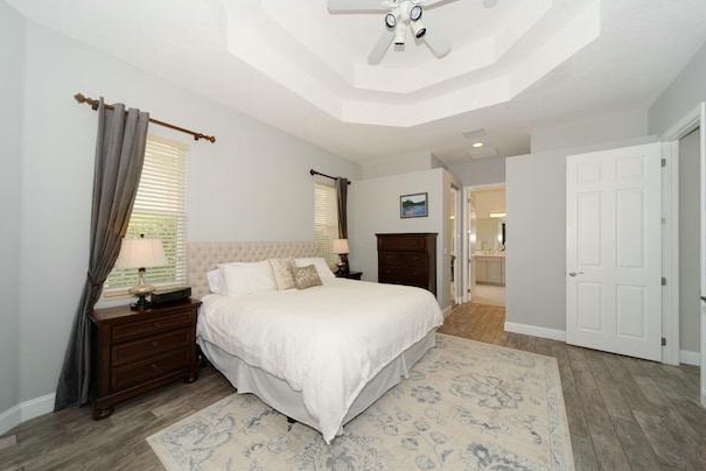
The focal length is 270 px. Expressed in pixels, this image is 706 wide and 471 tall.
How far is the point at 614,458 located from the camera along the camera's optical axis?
5.28ft

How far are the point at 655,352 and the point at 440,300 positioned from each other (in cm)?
249

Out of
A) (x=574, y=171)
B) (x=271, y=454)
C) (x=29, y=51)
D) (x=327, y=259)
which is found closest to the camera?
(x=271, y=454)

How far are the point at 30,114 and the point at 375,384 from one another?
3447 millimetres

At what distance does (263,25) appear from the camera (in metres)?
2.42

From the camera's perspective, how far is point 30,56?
216cm

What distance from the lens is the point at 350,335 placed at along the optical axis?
1.86 metres

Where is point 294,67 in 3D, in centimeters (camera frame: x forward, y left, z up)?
(295, 63, 185)

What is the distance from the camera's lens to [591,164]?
324 centimetres

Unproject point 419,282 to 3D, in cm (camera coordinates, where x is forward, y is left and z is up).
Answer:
(432, -110, -77)

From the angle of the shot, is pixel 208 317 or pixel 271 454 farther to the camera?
pixel 208 317

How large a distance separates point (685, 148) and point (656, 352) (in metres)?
2.27

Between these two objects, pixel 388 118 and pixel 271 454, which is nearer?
pixel 271 454

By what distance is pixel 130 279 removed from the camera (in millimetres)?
2627

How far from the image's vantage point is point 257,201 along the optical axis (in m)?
3.76

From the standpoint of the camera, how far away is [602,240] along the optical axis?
3.17 metres

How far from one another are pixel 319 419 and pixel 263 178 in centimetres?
310

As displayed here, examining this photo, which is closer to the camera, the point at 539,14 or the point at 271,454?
the point at 271,454

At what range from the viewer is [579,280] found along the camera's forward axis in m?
3.31

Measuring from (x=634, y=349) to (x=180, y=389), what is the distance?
4.82 m

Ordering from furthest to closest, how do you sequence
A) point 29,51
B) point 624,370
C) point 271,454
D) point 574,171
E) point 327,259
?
point 327,259, point 574,171, point 624,370, point 29,51, point 271,454

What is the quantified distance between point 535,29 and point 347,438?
369 centimetres

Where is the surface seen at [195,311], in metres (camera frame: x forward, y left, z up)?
(2.62, 1.52, -0.74)
